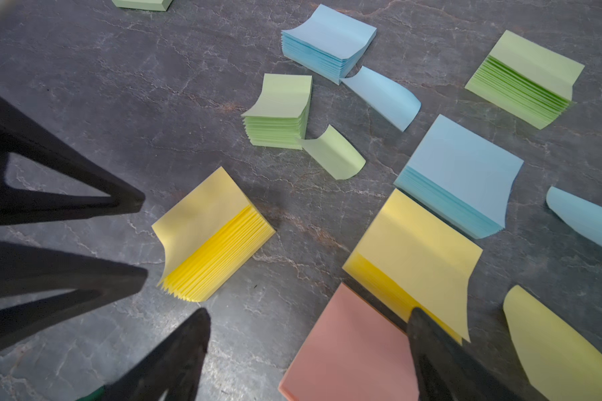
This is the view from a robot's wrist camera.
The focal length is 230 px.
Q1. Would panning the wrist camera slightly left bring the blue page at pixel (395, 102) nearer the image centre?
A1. no

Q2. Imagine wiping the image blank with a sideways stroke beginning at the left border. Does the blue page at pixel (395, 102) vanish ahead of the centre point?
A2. no

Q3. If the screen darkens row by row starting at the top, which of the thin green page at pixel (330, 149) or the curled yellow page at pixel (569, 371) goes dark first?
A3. the thin green page

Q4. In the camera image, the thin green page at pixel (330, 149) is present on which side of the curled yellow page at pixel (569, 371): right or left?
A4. left

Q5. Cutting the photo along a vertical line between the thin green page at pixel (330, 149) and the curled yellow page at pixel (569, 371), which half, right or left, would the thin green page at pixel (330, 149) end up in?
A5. left

